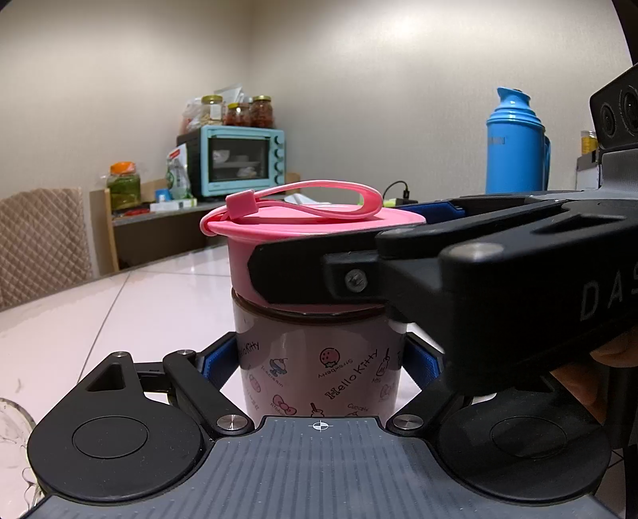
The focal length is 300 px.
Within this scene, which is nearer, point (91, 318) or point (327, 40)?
point (91, 318)

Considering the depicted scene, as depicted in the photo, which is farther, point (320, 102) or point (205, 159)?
point (320, 102)

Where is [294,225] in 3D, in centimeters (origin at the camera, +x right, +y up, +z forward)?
(-0.9, 1.4, 10.9)

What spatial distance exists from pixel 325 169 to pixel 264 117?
0.380 metres

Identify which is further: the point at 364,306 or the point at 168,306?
the point at 168,306

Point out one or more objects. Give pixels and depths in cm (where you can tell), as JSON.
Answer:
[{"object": "pink cap", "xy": [303, 227]}, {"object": "bottle", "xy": [310, 339], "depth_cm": 9.8}, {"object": "white table", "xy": [159, 303], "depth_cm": 35.6}]

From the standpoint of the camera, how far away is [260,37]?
4.174 feet

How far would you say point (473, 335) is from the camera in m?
0.042

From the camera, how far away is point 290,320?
0.098 m

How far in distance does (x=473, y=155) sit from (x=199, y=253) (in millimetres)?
896

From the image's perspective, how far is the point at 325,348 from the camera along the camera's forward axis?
3.87 inches

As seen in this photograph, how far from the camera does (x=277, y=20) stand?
1183 millimetres

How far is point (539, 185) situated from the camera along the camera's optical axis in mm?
421

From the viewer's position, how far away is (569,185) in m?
0.688

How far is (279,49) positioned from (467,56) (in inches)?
36.30

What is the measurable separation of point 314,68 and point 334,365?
1390 millimetres

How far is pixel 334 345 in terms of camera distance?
99 mm

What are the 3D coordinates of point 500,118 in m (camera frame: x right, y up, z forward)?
(0.323, 0.260, 0.417)
